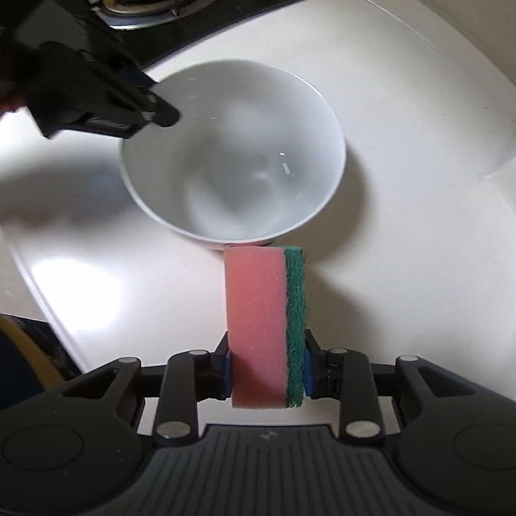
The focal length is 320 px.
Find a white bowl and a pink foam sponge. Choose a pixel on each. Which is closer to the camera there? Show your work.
White bowl: pixel (251, 160), depth ~ 27.3 cm
Pink foam sponge: pixel (266, 304), depth ~ 11.2 cm
Compare the depths: 11.2 < 27.3
Answer: pink foam sponge
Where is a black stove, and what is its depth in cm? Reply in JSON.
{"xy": [160, 17], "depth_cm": 31.1}
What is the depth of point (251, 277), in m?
0.113
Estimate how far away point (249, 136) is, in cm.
27.0
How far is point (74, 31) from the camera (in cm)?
12.7
